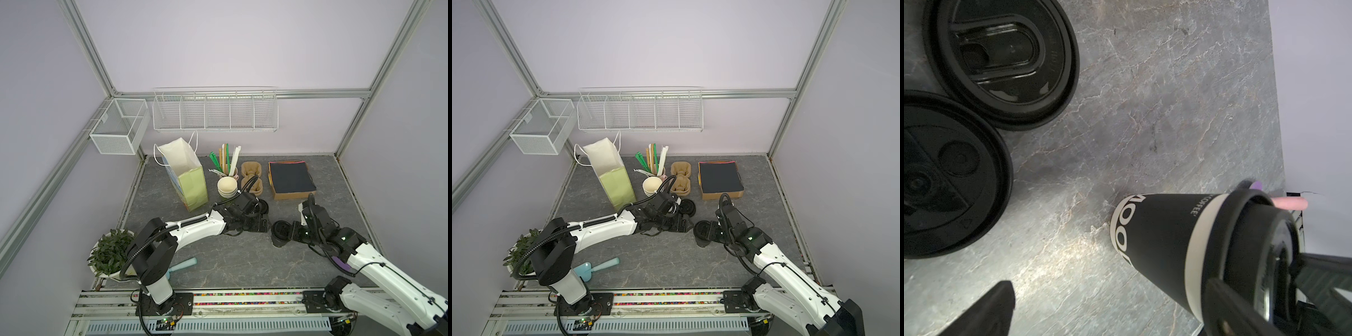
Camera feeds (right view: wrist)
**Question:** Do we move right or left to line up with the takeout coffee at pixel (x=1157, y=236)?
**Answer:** right

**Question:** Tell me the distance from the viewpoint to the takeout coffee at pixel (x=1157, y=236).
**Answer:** 14 cm

